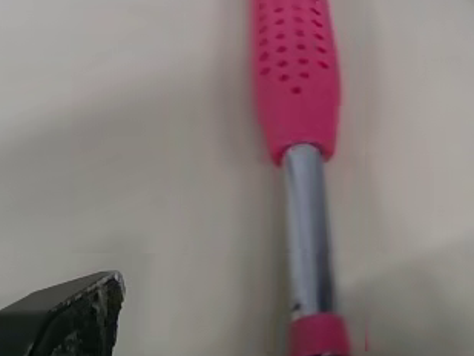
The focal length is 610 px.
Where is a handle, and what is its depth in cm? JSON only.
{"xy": [295, 60], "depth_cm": 14.0}
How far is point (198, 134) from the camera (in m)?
0.145
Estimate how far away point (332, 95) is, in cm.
13.7
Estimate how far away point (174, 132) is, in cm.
14.6
